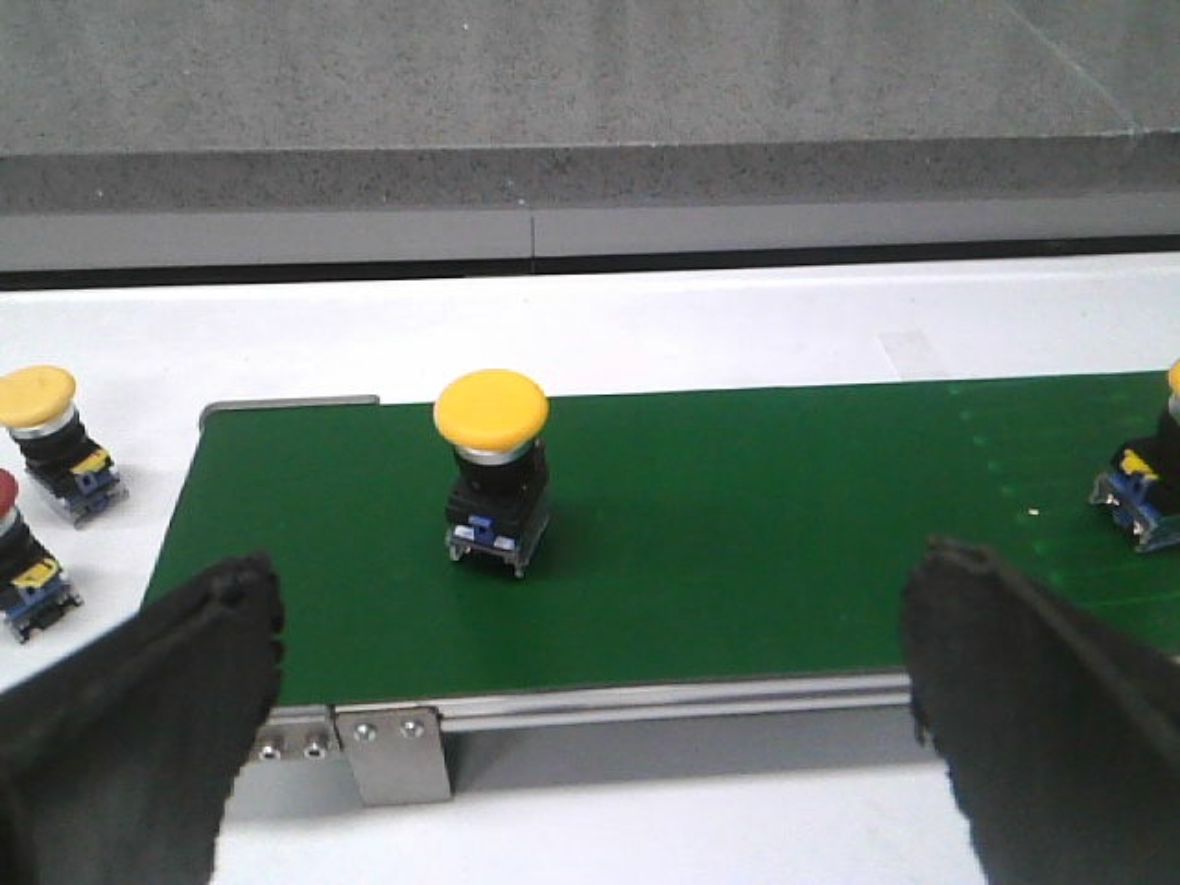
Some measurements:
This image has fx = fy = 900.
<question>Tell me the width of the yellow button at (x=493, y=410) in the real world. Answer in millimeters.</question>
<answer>I'd estimate 38 millimeters.</answer>
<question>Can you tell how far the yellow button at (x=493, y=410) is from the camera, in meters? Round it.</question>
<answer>It's about 0.30 meters away.</answer>
